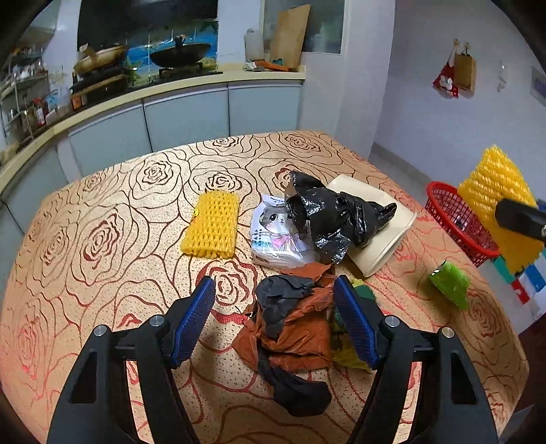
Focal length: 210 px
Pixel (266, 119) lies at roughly 92.1 cm from the camera.
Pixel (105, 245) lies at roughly 17.8 cm from the camera.
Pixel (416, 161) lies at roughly 168.8 cm from the camera.
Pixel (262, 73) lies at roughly 75.5 cm from the camera.
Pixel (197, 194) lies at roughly 24.2 cm from the camera.
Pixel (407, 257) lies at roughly 18.7 cm from the camera.
